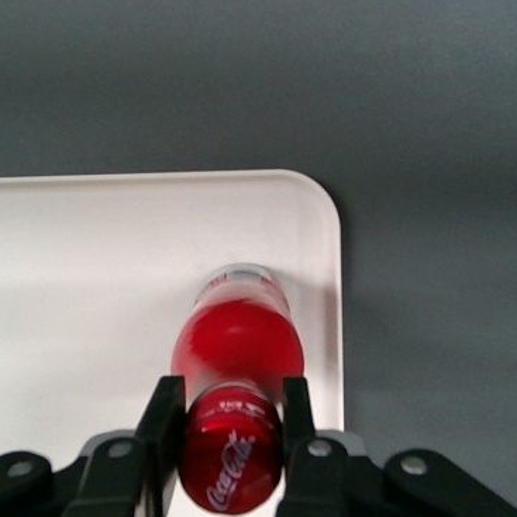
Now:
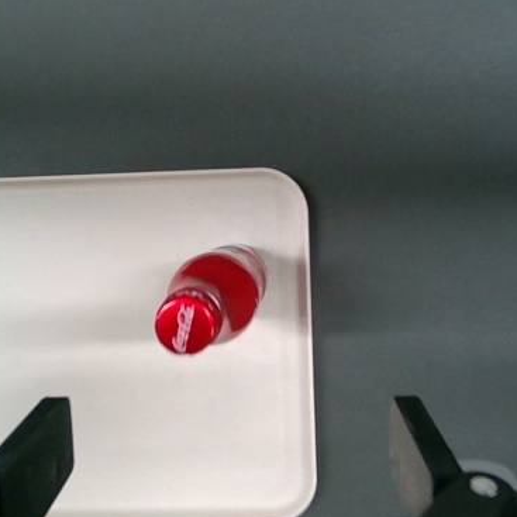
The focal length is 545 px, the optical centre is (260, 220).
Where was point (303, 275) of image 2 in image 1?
[332, 308]
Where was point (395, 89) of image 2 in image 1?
[455, 68]
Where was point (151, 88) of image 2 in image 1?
[138, 64]
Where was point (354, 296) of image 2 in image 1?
[398, 337]
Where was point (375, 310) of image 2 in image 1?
[425, 356]
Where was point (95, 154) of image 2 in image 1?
[65, 149]
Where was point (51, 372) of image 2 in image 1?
[8, 427]
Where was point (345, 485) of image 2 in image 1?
out of view
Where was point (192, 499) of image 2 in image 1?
out of view
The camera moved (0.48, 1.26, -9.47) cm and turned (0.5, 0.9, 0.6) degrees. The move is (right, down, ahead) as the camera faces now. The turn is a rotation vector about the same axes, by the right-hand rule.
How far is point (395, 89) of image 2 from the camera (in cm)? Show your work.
Match in image 1: (455, 68)
Lens distortion: small
Without the rotation = (455, 68) rotated by (-0.5, -0.9, -0.6) degrees = (443, 72)
Parallax in x = 443 - 395 = 48 px
Pixels from centre = 443 - 260 = 183 px
Depth = (focal length * move right - pixels from centre * move ahead) / parallax = (545 * 0.48 - 183 * (-9.47)) / 48 = (261.6 - (-1733.01)) / 48 = 1994.61 / 48 = 41.6 cm
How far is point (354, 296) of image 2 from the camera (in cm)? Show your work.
Match in image 1: (398, 337)
Lens distortion: small
Without the rotation = (398, 337) rotated by (-0.5, -0.9, -0.6) degrees = (390, 340)
Parallax in y = 340 - 296 = 44 px
Pixels from centre = 340 - 220 = 120 px
Depth = (focal length * move down - pixels from centre * move ahead) / parallax = (545 * 1.26 - 120 * (-9.47)) / 44 = (686.7 - (-1136.4)) / 44 = 1823.1 / 44 = 41.4 cm
